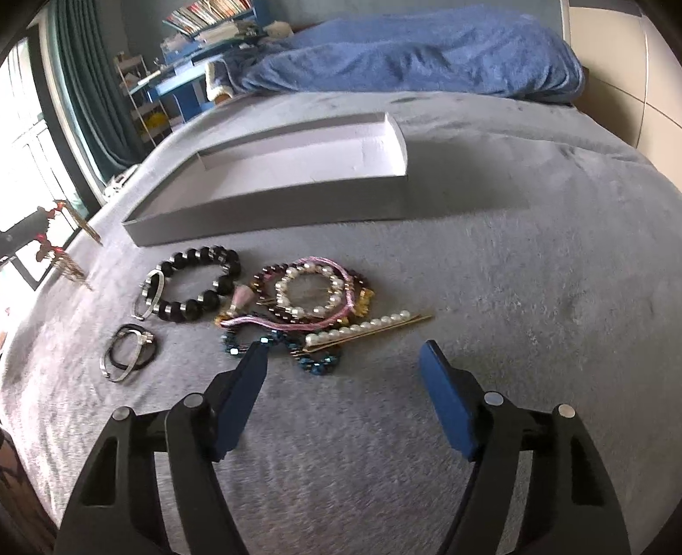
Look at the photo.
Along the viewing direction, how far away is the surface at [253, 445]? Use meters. 0.103 meters
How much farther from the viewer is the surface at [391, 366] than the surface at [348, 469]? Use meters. 0.032 meters
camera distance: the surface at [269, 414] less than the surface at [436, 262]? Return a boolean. true
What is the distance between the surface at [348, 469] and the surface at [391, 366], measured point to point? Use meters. 0.053 meters
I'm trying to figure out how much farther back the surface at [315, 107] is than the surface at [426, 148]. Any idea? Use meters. 0.234 meters
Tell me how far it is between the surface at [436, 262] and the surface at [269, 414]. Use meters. 0.131 meters
